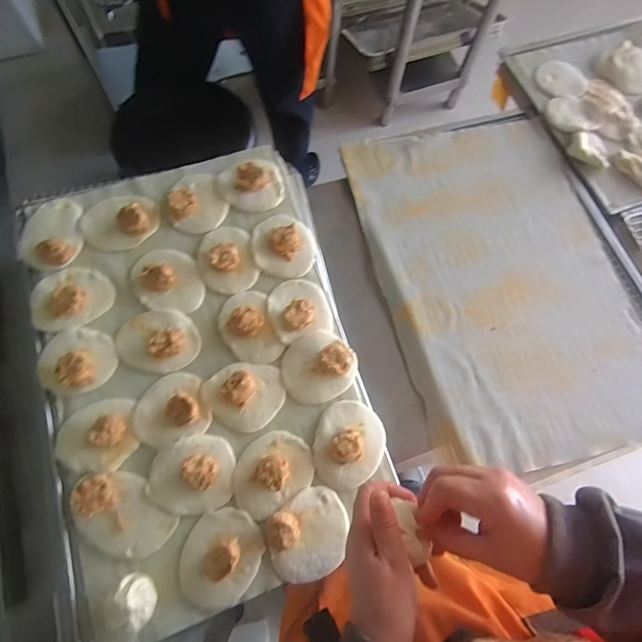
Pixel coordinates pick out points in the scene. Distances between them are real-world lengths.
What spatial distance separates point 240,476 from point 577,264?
0.628m

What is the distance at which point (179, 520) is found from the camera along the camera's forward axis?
0.483 meters

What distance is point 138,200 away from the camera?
2.017ft

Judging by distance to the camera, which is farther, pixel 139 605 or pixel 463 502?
pixel 139 605

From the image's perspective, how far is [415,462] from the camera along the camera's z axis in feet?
1.987

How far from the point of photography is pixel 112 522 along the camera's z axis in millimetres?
472

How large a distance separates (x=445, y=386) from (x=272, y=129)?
43.78 inches

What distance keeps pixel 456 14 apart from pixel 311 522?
6.927 ft

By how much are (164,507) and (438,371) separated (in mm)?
410

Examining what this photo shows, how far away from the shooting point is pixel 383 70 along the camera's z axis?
1511 millimetres

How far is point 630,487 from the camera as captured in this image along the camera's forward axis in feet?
4.413

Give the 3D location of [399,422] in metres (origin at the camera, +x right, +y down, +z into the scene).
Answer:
(0.123, 0.158, 0.633)

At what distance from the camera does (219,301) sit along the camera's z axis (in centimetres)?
57.8

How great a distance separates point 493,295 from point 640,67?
2.000 ft

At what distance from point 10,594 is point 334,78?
1835 mm

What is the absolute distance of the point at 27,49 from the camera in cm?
164.0

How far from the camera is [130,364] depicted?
1.776ft

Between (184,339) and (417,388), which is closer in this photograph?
(184,339)

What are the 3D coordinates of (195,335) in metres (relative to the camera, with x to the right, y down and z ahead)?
(-0.171, 0.019, 0.552)

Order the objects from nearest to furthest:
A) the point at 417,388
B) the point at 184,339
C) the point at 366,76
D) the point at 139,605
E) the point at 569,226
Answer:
the point at 139,605, the point at 184,339, the point at 417,388, the point at 569,226, the point at 366,76

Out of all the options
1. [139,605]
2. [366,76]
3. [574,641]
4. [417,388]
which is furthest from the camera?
[366,76]

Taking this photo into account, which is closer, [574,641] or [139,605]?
[574,641]

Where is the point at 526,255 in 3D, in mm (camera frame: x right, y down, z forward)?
(344, -111, 679)
